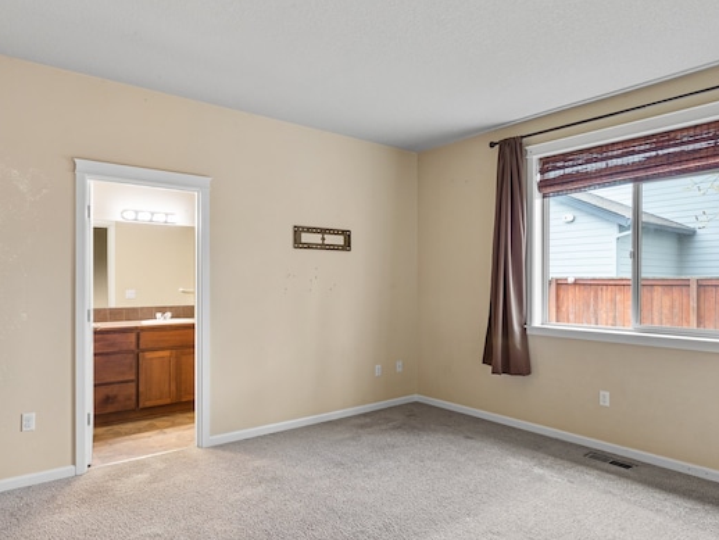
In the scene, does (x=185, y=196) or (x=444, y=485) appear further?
(x=185, y=196)

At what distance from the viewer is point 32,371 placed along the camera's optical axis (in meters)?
3.01

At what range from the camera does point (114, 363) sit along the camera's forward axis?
437 cm

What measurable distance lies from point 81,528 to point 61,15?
2.61m

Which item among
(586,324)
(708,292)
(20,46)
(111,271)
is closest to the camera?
(20,46)

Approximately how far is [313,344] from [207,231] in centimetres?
140

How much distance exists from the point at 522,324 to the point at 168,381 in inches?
130

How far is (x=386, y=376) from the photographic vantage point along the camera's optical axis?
16.4ft

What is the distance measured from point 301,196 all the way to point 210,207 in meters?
0.87

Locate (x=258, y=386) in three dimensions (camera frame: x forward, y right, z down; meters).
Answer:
(4.05, -0.84, 0.97)

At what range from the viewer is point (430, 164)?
5141mm

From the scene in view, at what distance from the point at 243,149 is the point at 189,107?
1.68 ft

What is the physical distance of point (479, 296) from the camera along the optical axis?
15.2ft

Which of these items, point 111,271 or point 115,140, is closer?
point 115,140

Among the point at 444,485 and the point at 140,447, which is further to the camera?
the point at 140,447

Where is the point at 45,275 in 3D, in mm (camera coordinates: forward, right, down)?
(3061, -1991, 36)

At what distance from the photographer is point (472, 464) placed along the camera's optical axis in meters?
3.41

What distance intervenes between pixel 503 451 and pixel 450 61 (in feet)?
8.96

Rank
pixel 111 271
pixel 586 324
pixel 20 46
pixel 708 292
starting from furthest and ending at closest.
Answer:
pixel 111 271 > pixel 586 324 > pixel 708 292 > pixel 20 46

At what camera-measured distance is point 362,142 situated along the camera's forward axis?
4829mm

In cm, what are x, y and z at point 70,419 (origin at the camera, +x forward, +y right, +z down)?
(314, -188, 98)

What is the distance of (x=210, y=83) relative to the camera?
11.1 feet

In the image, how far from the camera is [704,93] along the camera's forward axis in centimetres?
325
